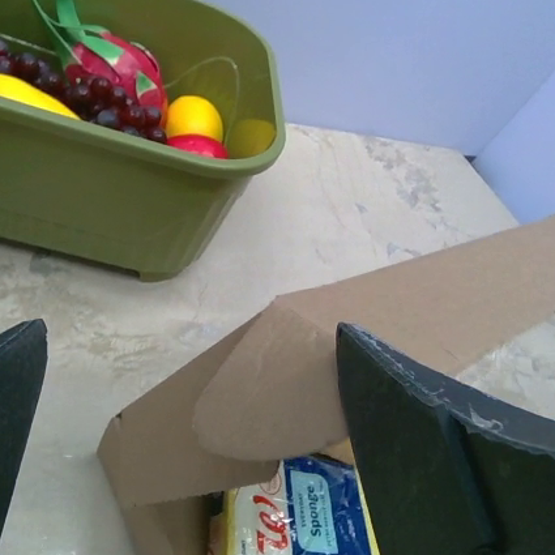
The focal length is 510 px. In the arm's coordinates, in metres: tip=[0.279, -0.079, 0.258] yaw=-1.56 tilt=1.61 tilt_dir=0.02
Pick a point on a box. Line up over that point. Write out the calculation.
Box: pixel (253, 402)
Going straight down, the gripper lands at: (70, 550)
Error right in the picture ≈ 0.027 m
Error up in the picture ≈ -0.008 m (measured parallel to the ground, though from here the point appears above the landing spot)
Picture right, in the arm's axes = (cos(yaw), sin(yaw)) = (cos(-1.56), sin(-1.56)) = (0.011, -1.000)
Picture up, in the arm's axes = (-sin(yaw), cos(yaw)) = (1.000, 0.011)
Move = error right × picture right + error up × picture up = 0.027 × (0.011, -1.000) + (-0.008) × (1.000, 0.011) = (-0.008, -0.027) m
Goal = tip + move = (0.279, -0.079) + (-0.008, -0.027) = (0.271, -0.106) m
Length of the move = √((-0.008)² + (-0.027)²) = 0.028 m
Lined up before moving (within 0.02 m)? 0.028 ≥ 0.02, so no
